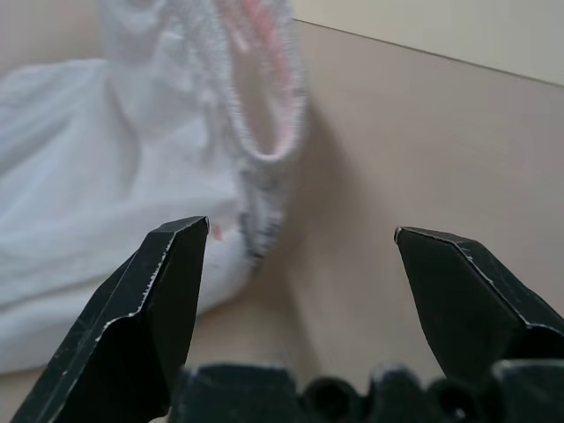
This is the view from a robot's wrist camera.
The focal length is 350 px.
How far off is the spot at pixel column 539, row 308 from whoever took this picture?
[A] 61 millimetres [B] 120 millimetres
[A] 61 millimetres

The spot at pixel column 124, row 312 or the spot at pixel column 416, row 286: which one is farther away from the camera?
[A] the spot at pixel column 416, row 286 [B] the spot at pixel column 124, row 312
[A] the spot at pixel column 416, row 286

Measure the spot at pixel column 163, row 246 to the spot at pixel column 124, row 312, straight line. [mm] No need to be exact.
17 millimetres

